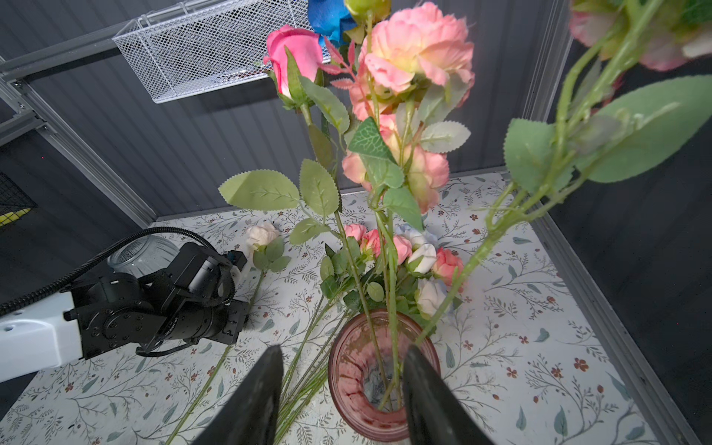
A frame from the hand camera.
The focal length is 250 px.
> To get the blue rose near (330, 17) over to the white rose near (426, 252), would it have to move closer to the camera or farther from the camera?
farther
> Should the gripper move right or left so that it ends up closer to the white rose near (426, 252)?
right
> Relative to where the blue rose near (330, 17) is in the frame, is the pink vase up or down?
down
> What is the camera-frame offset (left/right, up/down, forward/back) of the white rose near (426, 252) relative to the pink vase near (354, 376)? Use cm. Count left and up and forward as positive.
[-14.5, 8.4, 22.1]
